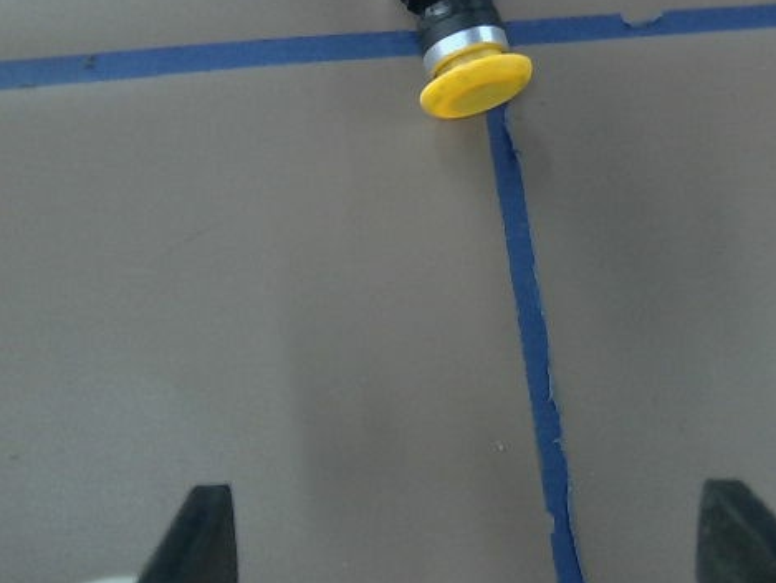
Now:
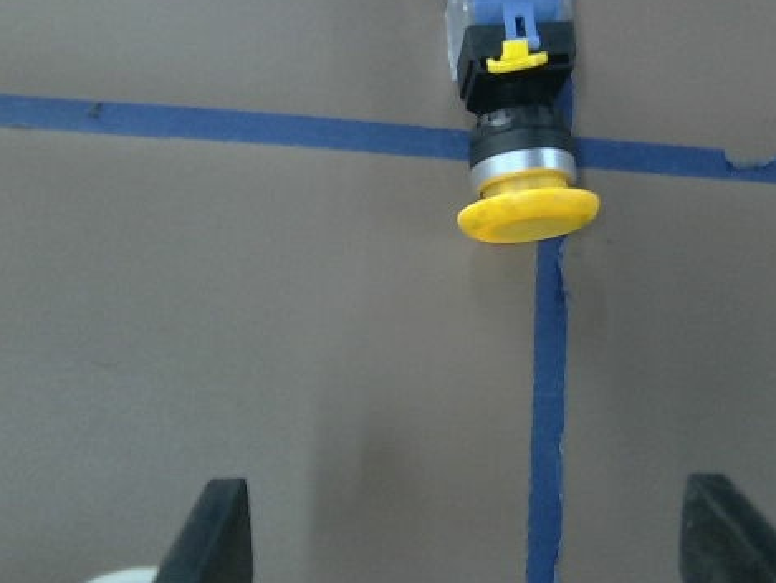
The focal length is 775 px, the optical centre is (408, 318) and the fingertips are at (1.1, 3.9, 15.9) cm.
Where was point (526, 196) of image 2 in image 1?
[474, 65]
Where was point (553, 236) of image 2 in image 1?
[498, 103]
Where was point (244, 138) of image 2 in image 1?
[223, 66]
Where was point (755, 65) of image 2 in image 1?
out of view
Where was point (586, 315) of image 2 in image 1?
[536, 166]
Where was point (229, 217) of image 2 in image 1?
[224, 137]
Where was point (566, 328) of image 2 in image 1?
[522, 179]
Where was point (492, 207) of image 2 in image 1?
[448, 80]
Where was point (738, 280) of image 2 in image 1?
[652, 119]
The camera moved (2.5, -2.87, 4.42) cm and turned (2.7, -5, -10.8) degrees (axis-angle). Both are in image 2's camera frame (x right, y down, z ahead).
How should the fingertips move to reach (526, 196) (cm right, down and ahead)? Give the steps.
Same point in image 1: (474, 65)
Lens distortion: small
Without the rotation = (474, 65) rotated by (-2.7, 5, 10.8) degrees = (584, 125)
Disparity in y = 125 - 196 = -71 px
Pixels from centre = 125 - 318 = -193 px
Depth = (focal length * move down - pixels from centre * move ahead) / disparity = (775 * (-2.87) - (-193) * 4.42) / (-71) = (-2224.25 - (-853.06)) / (-71) = -1371.19 / (-71) = 19.3 cm
Right of the camera = (x - centre x) * depth / focal length = (526 - 408) * 19.3 / 775 = 2.9 cm
Down from the camera = (y - centre y) * depth / focal length = (196 - 318) * 19.3 / 775 = -3.0 cm
Offset = (right, down, depth) - fingertips = (2.9, -3.0, 19.3) - (1.1, 3.9, 15.9) = (1.8, -6.9, 3.4) cm
Would closing now pinch that exact spot? no
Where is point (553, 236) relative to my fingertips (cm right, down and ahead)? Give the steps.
Same point in image 1: (498, 103)
Lens distortion: small
Without the rotation = (498, 103) rotated by (-2.7, 5, 10.8) degrees = (601, 166)
Disparity in y = 166 - 236 = -70 px
Pixels from centre = 166 - 318 = -152 px
Depth = (focal length * move down - pixels from centre * move ahead) / disparity = (775 * (-2.87) - (-152) * 4.42) / (-70) = (-2224.25 - (-671.84)) / (-70) = -1552.41 / (-70) = 22.2 cm
Right of the camera = (x - centre x) * depth / focal length = (553 - 408) * 22.2 / 775 = 4.2 cm
Down from the camera = (y - centre y) * depth / focal length = (236 - 318) * 22.2 / 775 = -2.3 cm
Offset = (right, down, depth) - fingertips = (4.2, -2.3, 22.2) - (1.1, 3.9, 15.9) = (3.1, -6.2, 6.3) cm
Would closing now pinch that exact spot? no
